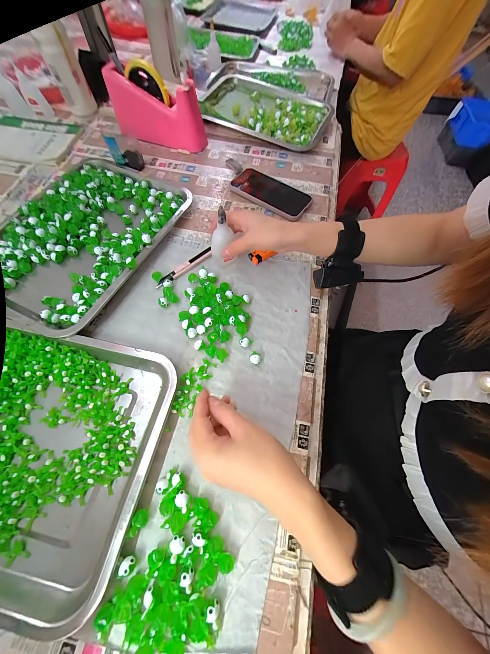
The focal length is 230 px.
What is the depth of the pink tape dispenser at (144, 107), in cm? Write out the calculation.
Endpoints: (103, 67), (206, 147)
True size ≈ 27.8 cm
Size in pixels = √((206 − 103)² + (147 − 67)²) = 130 px
Distance from the camera = focal length × true size / size in pixels = 230 × 27.8 / 130 = 49.2 cm
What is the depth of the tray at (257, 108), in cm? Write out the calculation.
Endpoints: (205, 93), (323, 132)
True size ≈ 31.3 cm
Size in pixels = √((323 − 205)² + (132 − 93)²) = 124 px
Distance from the camera = focal length × true size / size in pixels = 230 × 31.3 / 124 = 58.1 cm
